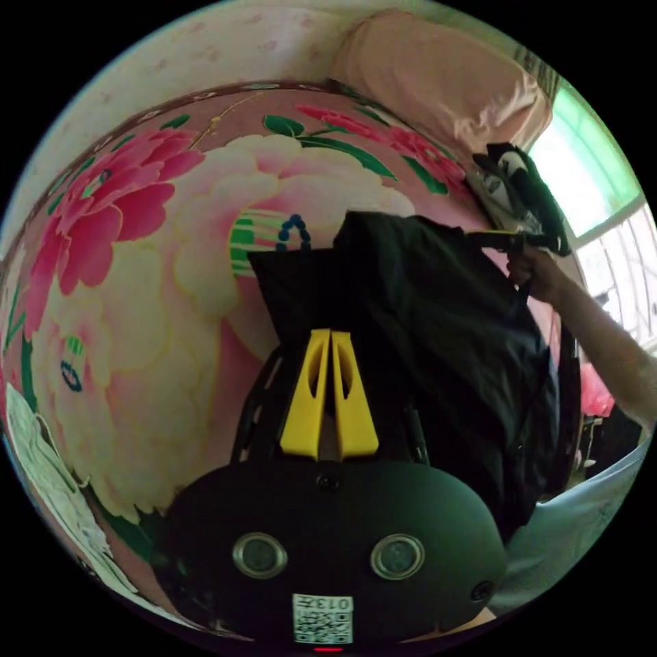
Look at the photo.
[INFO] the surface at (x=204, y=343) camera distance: 6.3 inches
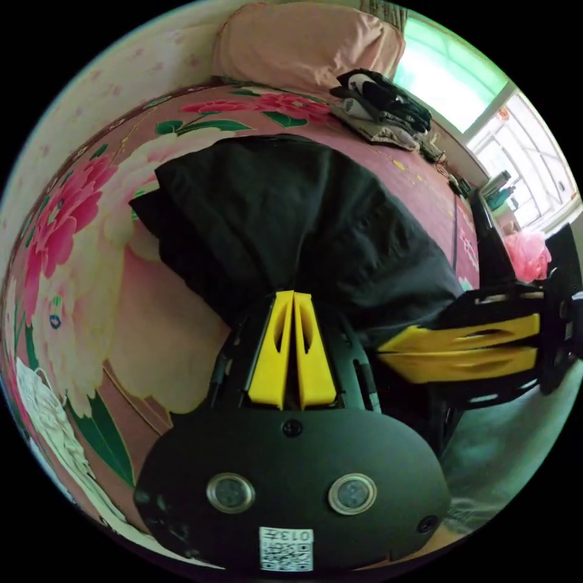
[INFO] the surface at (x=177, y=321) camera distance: 6.9 inches
